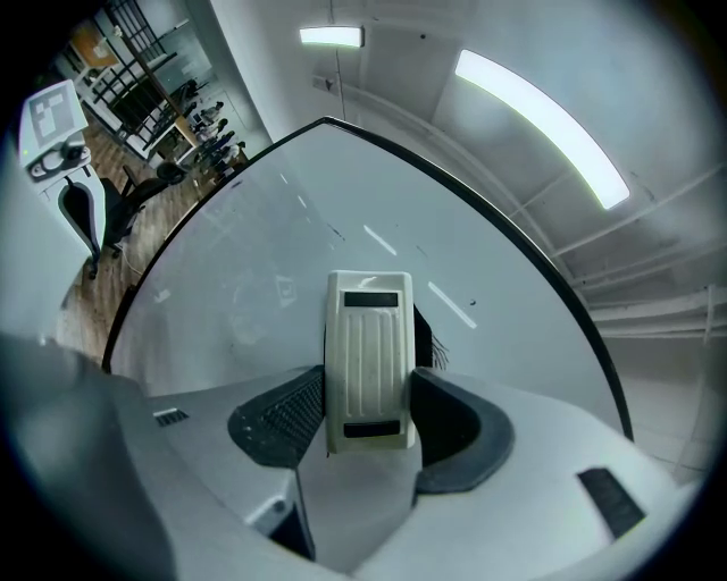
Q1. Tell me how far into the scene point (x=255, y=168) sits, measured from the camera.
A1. Measured from the camera, point (x=255, y=168) is 21.7 centimeters away.

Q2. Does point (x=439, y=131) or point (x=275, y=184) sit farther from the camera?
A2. Of the two, point (x=439, y=131) and point (x=275, y=184), the farther is point (x=439, y=131).

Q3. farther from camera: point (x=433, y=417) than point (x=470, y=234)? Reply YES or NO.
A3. NO

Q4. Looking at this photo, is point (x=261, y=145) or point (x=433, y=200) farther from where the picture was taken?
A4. In terms of distance to the camera, between point (x=261, y=145) and point (x=433, y=200) the larger belongs to point (x=261, y=145).

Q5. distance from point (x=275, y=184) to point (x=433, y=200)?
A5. Taking depth into account, point (x=275, y=184) and point (x=433, y=200) are 19.9 centimeters apart.

